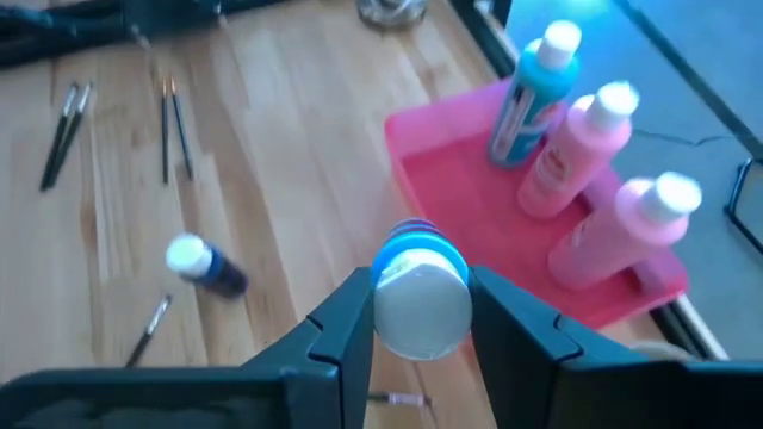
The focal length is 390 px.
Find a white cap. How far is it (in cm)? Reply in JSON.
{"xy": [671, 198], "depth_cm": 23.8}
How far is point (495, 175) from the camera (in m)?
0.43
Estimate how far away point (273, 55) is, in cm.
50.6
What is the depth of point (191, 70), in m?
0.49
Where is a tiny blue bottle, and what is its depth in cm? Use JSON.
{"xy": [197, 261], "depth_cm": 29.2}
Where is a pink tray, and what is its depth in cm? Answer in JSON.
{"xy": [459, 191], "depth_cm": 42.4}
